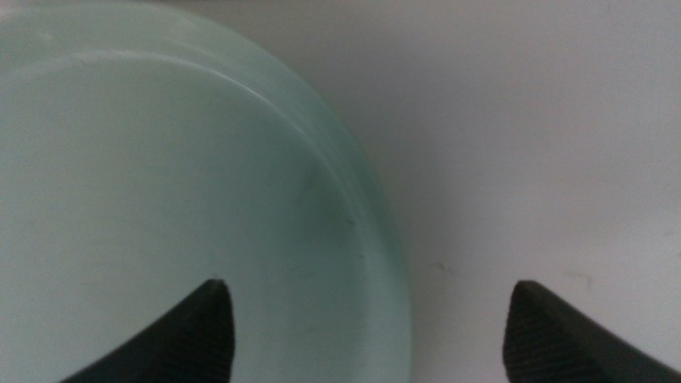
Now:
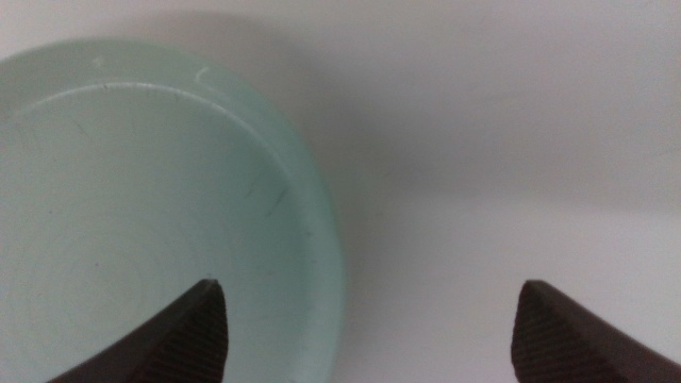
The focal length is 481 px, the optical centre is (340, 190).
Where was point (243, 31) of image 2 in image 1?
out of view
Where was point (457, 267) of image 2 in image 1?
out of view
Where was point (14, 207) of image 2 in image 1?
out of view
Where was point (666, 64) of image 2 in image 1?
out of view
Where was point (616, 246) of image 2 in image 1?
out of view
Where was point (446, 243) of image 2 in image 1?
out of view
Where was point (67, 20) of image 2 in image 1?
out of view
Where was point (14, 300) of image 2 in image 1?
out of view
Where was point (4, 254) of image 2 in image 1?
out of view
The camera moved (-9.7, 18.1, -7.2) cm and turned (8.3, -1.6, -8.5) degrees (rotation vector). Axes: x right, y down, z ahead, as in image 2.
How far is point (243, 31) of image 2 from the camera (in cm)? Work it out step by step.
Same point in image 1: out of view, so can't triangulate
Depth ≈ 20.6 cm
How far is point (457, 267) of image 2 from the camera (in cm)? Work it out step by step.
Same point in image 1: out of view, so can't triangulate
Depth ≈ 18.9 cm
